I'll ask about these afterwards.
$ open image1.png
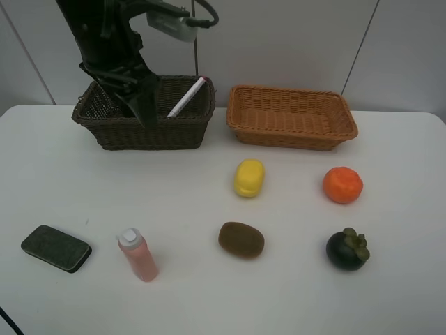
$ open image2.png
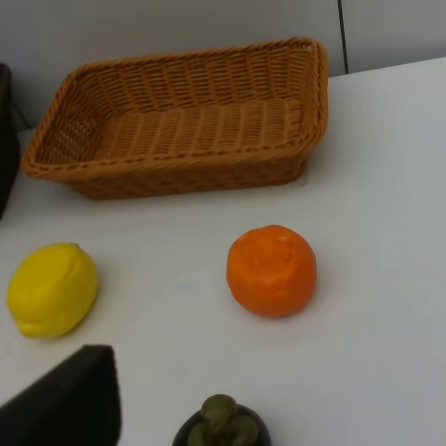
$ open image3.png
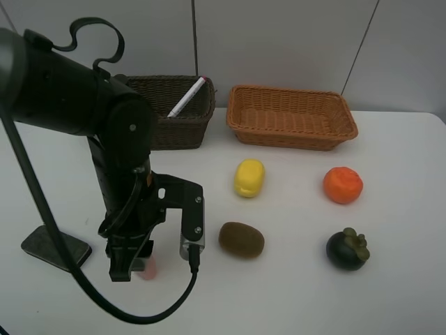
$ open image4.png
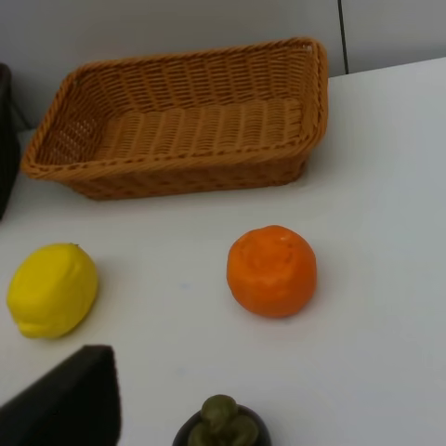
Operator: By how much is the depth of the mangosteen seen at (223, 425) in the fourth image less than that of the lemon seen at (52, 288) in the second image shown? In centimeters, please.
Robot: 10.3 centimetres
